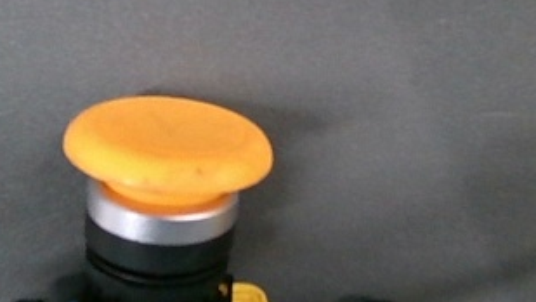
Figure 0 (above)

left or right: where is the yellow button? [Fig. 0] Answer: left
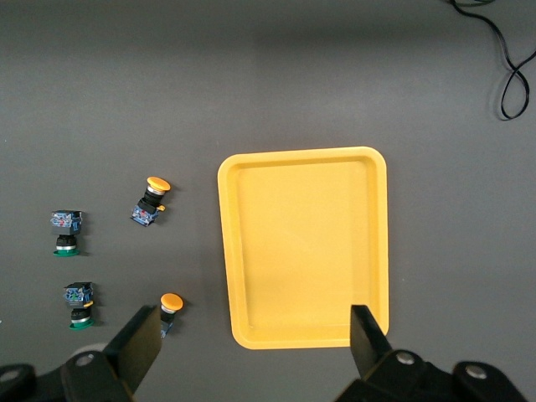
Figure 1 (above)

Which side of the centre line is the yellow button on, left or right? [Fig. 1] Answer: left
